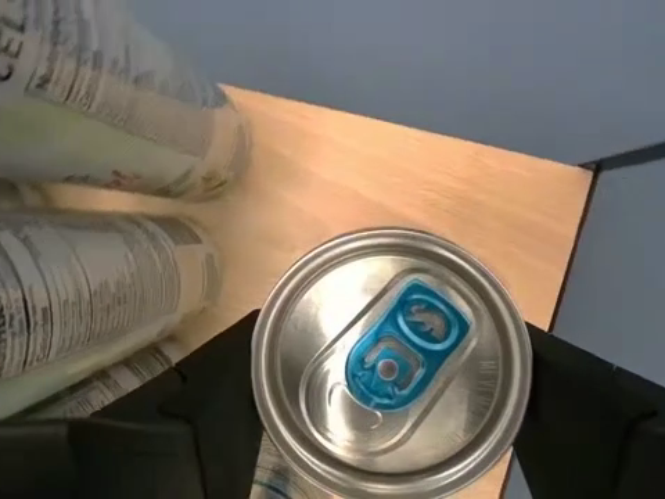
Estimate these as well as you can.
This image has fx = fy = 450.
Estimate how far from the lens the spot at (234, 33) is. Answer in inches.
It's 11.8 inches away.
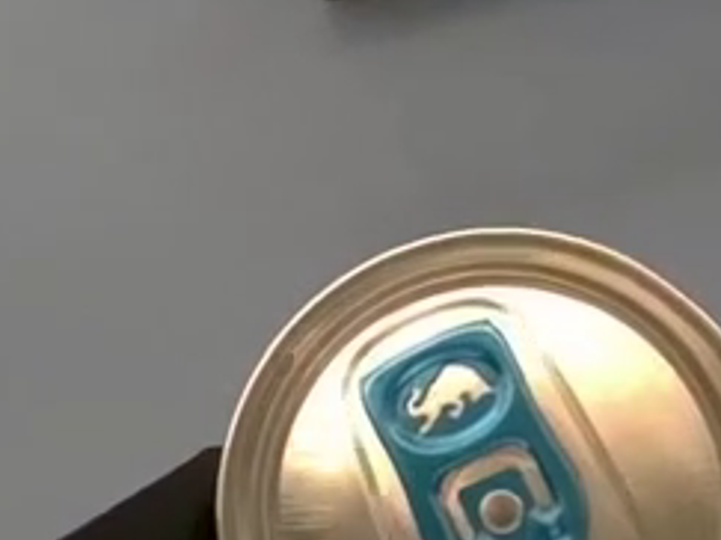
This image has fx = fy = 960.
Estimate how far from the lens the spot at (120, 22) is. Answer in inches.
It's 10.1 inches away.
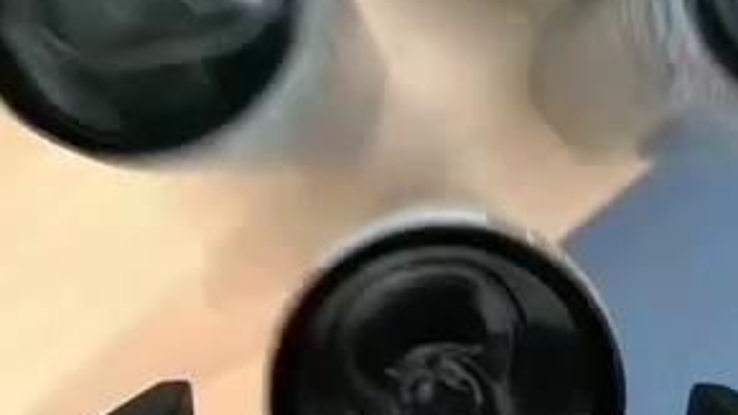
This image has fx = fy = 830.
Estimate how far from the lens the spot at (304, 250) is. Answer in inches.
It's 11.1 inches away.
